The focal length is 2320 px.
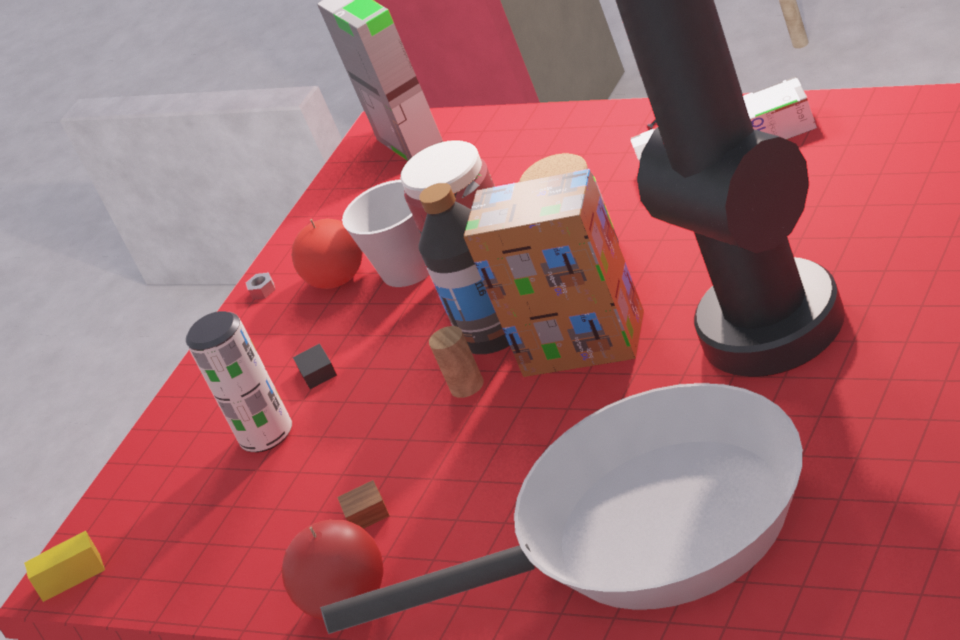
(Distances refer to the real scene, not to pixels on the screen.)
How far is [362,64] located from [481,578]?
755mm

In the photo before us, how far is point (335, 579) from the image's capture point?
187.9cm

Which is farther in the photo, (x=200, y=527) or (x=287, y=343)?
(x=287, y=343)

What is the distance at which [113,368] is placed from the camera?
3904 millimetres

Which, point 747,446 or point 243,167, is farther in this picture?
point 243,167

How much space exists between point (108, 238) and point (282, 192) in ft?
2.007

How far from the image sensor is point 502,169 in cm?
240.0

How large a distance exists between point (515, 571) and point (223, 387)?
391mm

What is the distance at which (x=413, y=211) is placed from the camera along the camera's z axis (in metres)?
2.183

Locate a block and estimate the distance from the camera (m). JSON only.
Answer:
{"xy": [64, 566], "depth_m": 2.077}

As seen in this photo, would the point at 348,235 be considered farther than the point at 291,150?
No

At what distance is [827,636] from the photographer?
172.6 centimetres

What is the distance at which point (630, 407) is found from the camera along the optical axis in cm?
195.5

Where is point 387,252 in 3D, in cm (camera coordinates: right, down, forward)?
(-9.0, -6.6, 225.6)

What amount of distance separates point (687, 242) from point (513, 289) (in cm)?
22.3

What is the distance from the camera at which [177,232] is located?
3.945 meters

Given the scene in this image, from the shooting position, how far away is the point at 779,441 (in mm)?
1876

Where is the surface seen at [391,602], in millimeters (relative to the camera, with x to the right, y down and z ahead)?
(-70, 223, 1830)
